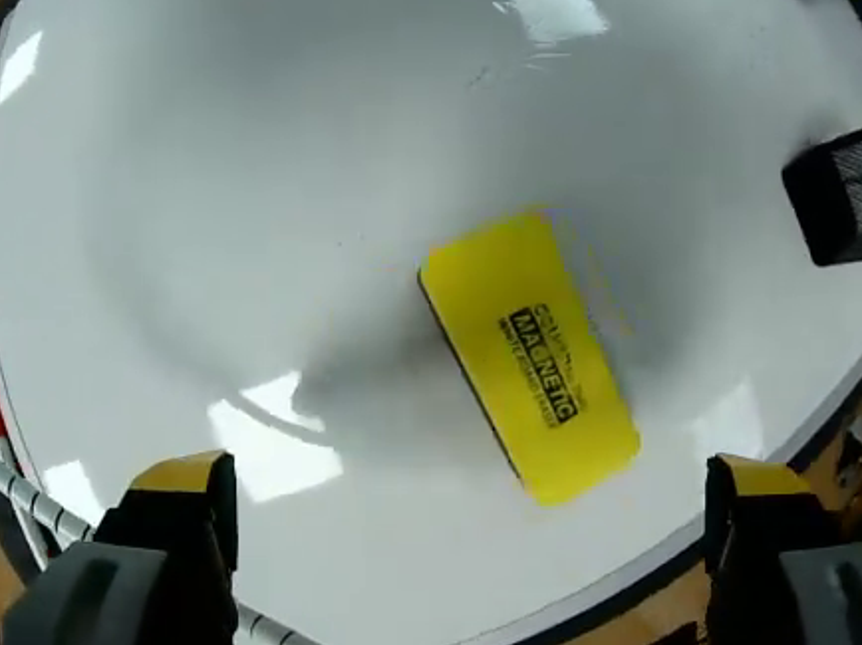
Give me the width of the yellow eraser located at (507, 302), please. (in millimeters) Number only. 48
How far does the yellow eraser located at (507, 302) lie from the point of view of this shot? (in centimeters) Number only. 14.8
